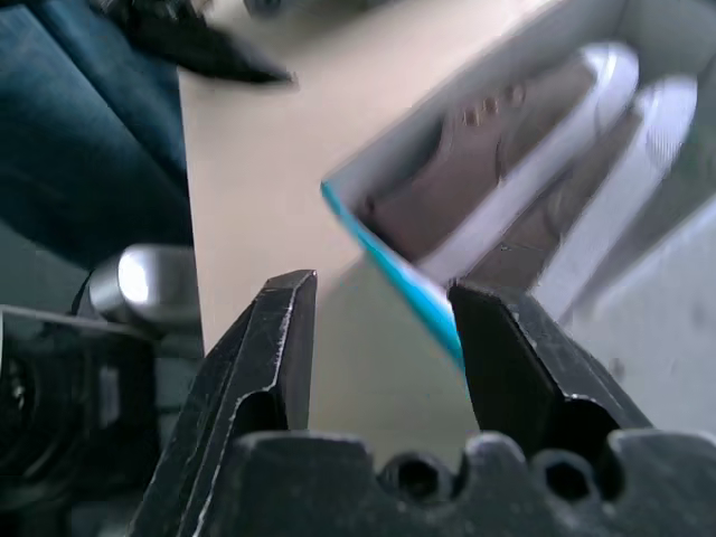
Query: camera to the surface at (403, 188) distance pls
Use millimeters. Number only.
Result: 228
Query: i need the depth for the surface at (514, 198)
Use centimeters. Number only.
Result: 21.9
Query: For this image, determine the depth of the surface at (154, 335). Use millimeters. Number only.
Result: 416
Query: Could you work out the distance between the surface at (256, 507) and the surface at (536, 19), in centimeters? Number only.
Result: 27.7
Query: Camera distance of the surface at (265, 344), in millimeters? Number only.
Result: 69
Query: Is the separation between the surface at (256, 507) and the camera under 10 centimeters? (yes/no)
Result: yes
